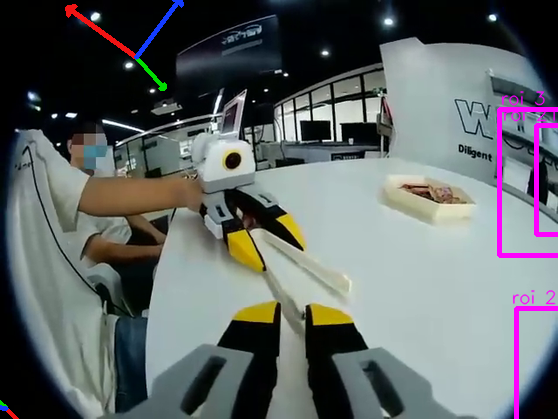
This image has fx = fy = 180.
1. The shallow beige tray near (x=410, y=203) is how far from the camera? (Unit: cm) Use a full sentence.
The z-distance from the camera to the shallow beige tray near (x=410, y=203) is 25.5 cm.
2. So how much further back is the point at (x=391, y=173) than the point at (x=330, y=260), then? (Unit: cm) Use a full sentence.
Taking the point at (x=330, y=260) as the reference, the point at (x=391, y=173) is farther away by 37.5 cm.
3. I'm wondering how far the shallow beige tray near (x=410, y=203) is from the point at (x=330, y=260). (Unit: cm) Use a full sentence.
The shallow beige tray near (x=410, y=203) lies at a distance from the point at (x=330, y=260) of about 18.8 cm.
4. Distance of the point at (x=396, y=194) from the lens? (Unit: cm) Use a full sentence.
The camera is separated from the point at (x=396, y=194) by 28.0 cm.
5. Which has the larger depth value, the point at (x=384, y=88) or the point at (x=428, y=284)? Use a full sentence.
Depth comparison of the point at (x=384, y=88) and the point at (x=428, y=284): the farther is the point at (x=384, y=88).
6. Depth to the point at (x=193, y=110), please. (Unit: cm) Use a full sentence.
The point at (x=193, y=110) lies at roughly 399.9 cm from the camera.
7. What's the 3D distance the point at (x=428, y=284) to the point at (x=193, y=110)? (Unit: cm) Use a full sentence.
The point at (x=428, y=284) and the point at (x=193, y=110) are 575.4 cm apart.
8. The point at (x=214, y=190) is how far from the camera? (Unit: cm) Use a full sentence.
The camera's distance to the point at (x=214, y=190) comes out to 22.2 cm.
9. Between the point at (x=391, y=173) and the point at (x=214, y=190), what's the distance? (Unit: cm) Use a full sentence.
The estimated distance from the point at (x=214, y=190) to the point at (x=391, y=173) is 57.5 cm.
